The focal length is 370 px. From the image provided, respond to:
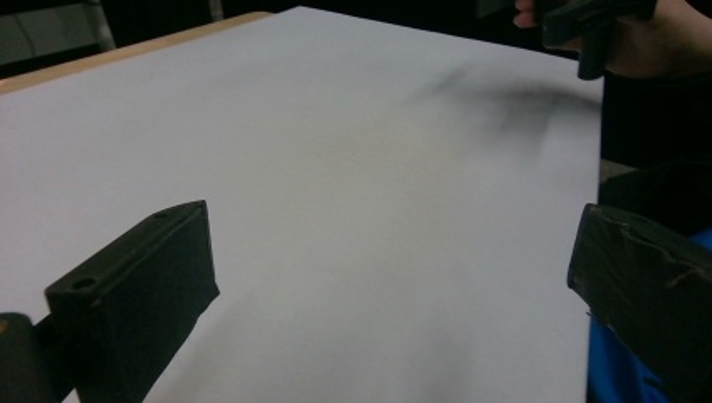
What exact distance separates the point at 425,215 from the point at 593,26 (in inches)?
7.70

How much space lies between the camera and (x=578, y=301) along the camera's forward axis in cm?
19.6

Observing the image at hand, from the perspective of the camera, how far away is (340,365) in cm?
16.3

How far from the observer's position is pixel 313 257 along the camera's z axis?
0.689 ft

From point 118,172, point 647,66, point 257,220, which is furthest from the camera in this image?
point 647,66

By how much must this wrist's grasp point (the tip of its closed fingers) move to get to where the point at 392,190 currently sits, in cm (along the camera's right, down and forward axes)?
(1.6, -1.6, 14.8)

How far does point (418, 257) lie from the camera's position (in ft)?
0.70

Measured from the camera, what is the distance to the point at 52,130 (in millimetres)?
297

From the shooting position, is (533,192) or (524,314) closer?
(524,314)

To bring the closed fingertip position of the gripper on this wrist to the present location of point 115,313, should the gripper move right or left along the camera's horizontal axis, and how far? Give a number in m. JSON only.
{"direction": "left", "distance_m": 0.049}

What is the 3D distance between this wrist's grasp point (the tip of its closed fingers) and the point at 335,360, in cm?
8.4

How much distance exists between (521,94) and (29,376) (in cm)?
44.1

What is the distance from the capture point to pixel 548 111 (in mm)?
371

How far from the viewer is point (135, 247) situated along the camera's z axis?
67 mm

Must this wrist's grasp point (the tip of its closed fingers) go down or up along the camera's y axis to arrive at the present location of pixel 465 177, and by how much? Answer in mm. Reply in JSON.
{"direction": "up", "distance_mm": 26}

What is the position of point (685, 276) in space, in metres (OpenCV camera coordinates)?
(0.056, 0.013, 0.062)

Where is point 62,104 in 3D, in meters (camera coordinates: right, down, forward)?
(-0.267, -0.088, 0.330)

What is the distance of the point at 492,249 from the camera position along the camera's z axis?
0.730ft

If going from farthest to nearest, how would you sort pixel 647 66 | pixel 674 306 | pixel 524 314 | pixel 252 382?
pixel 647 66, pixel 524 314, pixel 252 382, pixel 674 306

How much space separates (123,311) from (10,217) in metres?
0.23

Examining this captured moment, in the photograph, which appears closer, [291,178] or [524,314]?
[524,314]

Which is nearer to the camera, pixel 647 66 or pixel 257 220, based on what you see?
pixel 257 220

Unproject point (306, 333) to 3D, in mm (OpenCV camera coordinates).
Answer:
(-24, 63, 174)

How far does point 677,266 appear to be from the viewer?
63mm

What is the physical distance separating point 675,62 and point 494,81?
6.37 inches

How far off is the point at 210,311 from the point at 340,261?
0.07 meters

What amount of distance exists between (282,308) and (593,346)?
6.16 inches
